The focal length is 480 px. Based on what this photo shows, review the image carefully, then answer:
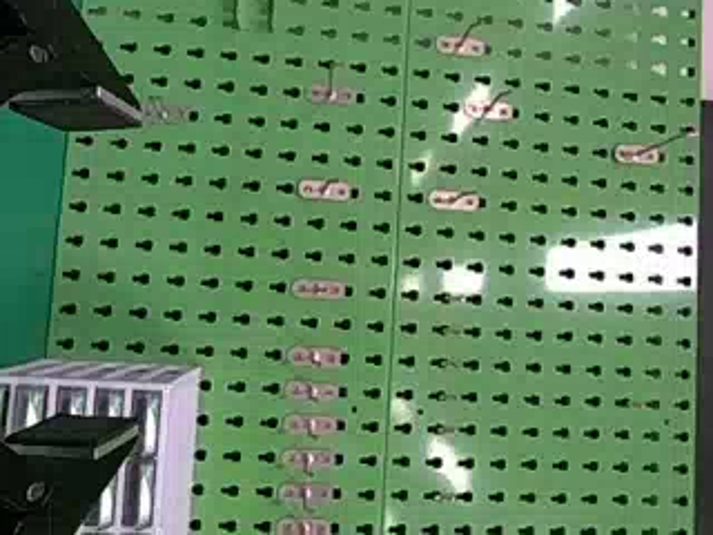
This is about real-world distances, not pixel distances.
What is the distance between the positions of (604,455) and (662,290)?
279mm

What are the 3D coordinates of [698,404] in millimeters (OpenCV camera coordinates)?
(603, 242, 840)

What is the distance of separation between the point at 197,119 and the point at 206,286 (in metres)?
0.259

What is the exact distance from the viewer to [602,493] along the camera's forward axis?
743 mm

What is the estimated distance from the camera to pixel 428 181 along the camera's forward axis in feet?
2.459

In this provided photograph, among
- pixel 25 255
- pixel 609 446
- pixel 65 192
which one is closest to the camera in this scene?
pixel 25 255

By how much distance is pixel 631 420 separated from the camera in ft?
2.474

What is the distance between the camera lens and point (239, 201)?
723 mm

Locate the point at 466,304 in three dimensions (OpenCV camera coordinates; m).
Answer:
(0.170, 0.057, 0.741)

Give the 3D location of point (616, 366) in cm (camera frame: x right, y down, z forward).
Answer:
(41.1, 15.7, 75.7)

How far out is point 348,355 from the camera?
724 mm

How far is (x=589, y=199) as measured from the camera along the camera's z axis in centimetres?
76.9

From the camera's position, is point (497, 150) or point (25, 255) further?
point (497, 150)

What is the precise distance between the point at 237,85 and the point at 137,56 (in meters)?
0.156

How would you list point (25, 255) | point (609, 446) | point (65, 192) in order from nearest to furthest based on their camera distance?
1. point (25, 255)
2. point (65, 192)
3. point (609, 446)

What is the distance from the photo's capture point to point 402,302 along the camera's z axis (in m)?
0.734

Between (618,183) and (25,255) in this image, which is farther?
(618,183)

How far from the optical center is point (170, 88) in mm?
725

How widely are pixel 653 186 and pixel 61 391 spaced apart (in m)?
0.902

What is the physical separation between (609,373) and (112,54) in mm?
911

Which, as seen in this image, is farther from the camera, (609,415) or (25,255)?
(609,415)

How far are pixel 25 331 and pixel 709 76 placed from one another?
1.252 metres

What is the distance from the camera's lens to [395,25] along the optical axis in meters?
0.760
